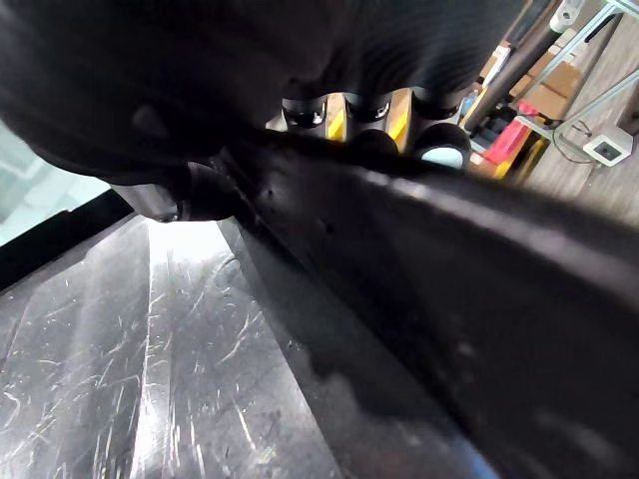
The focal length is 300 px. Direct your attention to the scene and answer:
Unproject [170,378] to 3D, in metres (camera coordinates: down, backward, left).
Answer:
(0.044, -0.104, 0.048)

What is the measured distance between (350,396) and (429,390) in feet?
0.07

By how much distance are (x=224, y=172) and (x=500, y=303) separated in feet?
0.22

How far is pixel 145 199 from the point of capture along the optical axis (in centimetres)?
7.4

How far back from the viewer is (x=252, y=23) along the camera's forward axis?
39 millimetres

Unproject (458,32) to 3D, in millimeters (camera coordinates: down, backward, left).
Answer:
(-37, -51, -25)

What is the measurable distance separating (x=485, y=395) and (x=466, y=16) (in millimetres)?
61

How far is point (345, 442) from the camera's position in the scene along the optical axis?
0.07 m

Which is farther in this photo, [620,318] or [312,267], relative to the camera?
[312,267]

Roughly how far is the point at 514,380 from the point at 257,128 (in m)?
0.06

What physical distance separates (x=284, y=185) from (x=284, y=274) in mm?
37

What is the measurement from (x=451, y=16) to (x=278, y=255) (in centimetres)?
6.8

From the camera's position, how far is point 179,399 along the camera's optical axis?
0.10 meters

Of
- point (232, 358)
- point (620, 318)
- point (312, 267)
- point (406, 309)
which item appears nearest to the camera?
point (620, 318)

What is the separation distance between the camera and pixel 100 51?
36 mm

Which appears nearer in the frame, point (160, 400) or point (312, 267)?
point (312, 267)

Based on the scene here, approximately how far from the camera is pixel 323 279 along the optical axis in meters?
0.07

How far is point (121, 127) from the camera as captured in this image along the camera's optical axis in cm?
4.6

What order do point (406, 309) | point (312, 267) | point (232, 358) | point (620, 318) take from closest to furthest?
point (620, 318) < point (406, 309) < point (312, 267) < point (232, 358)

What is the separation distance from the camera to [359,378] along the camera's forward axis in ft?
0.23

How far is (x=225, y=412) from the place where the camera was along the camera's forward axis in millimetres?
88

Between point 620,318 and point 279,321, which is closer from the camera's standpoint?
point 620,318

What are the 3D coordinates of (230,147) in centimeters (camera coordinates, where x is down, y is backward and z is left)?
(-2.2, -6.6, 1.8)
